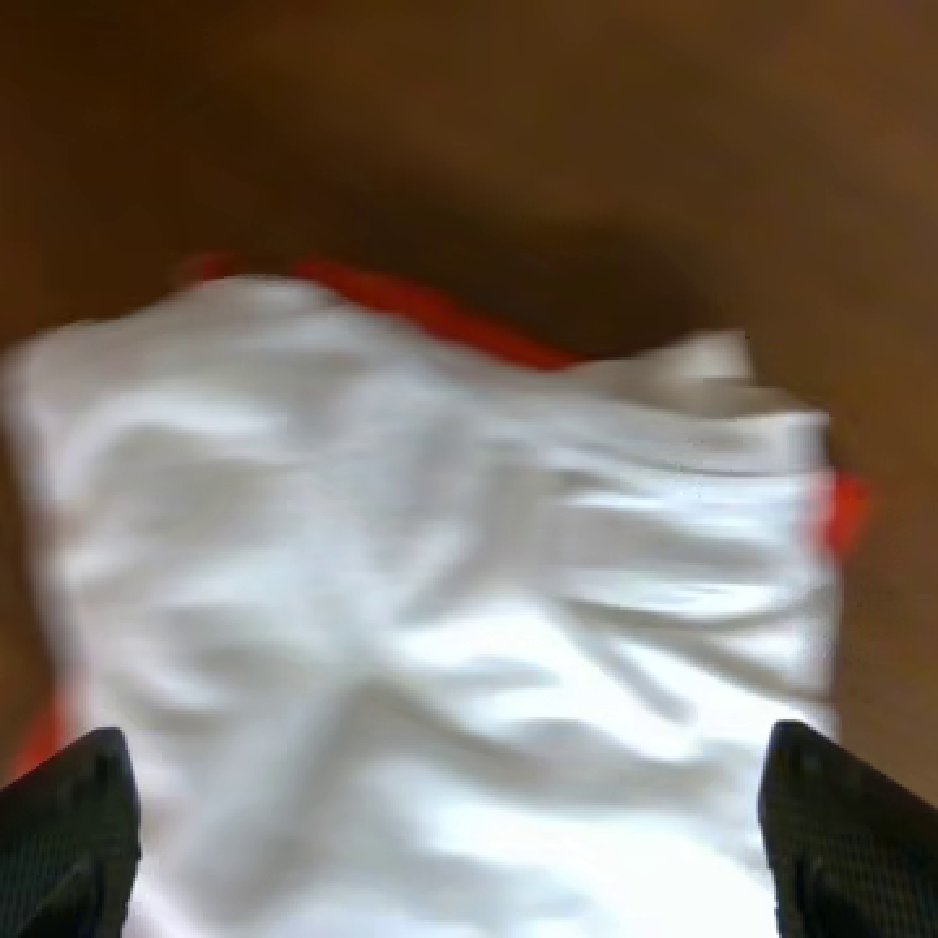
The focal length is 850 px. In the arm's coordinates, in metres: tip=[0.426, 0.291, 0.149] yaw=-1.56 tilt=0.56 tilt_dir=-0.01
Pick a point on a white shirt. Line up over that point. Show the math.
White shirt: at (431, 600)
Where the gripper would land: (445, 664)
Error right in the picture ≈ -0.003 m
Error up in the picture ≈ 0.014 m
Picture right, in the arm's axes = (cos(yaw), sin(yaw)) = (cos(-1.56), sin(-1.56)) = (0.011, -1.000)
Picture up, in the arm's axes = (-sin(yaw), cos(yaw)) = (1.000, 0.011)
Move = error right · picture right + error up · picture up = -0.003 · (0.011, -1.000) + 0.014 · (1.000, 0.011) = (0.014, 0.003) m
Goal = tip + move = (0.426, 0.291) + (0.014, 0.003) = (0.440, 0.294) m
Distance to move = √(0.014² + 0.003²) = 0.014 m
Lined up already (within 0.02 m)? 0.014 < 0.02, so yes
